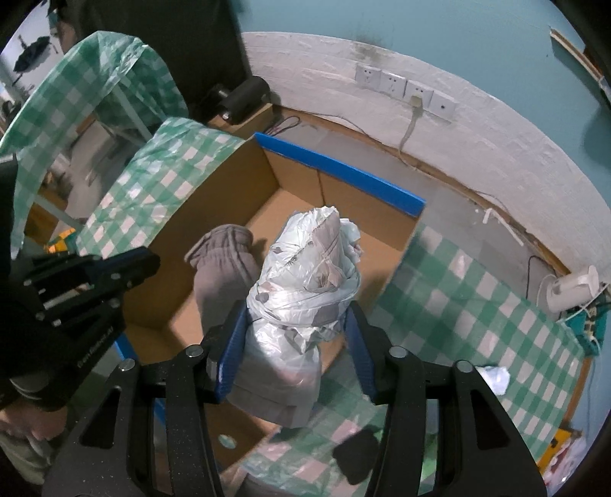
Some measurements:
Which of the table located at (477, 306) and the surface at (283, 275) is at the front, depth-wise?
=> surface at (283, 275)
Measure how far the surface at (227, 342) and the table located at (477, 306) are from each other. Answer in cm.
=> 33.1
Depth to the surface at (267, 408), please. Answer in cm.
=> 9.7
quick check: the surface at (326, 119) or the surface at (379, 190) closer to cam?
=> surface at (379, 190)
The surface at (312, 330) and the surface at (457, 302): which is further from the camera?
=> surface at (457, 302)
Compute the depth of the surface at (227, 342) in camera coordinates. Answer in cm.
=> 8.1
